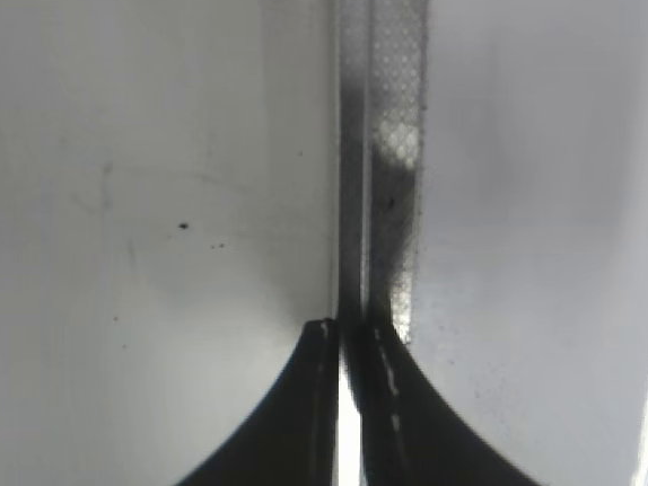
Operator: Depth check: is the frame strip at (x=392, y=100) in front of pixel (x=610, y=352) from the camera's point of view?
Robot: Yes
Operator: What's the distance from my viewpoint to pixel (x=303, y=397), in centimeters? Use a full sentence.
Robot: Pixel (x=303, y=397) sits 8.8 centimeters from the camera.
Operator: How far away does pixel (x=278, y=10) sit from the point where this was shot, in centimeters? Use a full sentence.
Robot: The range from the camera to pixel (x=278, y=10) is 9.7 centimeters.
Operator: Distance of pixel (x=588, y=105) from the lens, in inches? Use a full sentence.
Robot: The camera sees pixel (x=588, y=105) at a depth of 4.3 inches.
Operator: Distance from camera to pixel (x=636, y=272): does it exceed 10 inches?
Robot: No
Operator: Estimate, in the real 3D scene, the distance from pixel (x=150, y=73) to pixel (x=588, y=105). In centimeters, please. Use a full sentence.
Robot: The segment joining pixel (x=150, y=73) and pixel (x=588, y=105) has a length of 8.5 centimeters.
